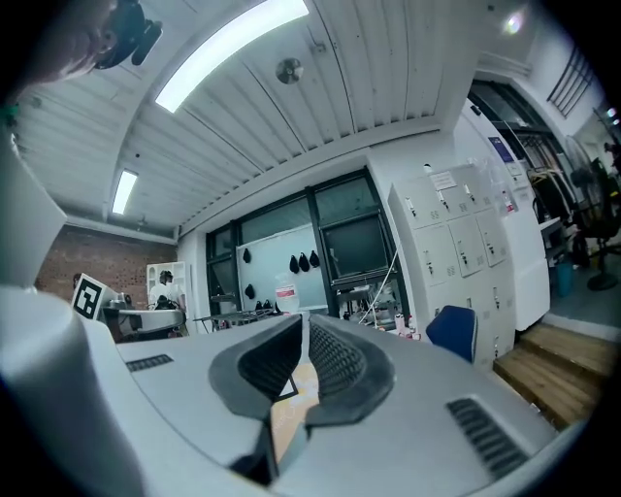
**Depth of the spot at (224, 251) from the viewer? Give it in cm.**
Its depth is about 296.1 cm.

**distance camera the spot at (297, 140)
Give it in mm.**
Close to 1714 mm.

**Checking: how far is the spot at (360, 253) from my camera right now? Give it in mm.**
About 2011 mm.

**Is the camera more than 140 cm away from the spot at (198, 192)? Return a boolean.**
True

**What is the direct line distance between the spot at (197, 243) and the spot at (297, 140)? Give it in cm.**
It's about 300.1 cm.

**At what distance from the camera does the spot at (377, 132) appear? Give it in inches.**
Roughly 62.1 in from the viewpoint.

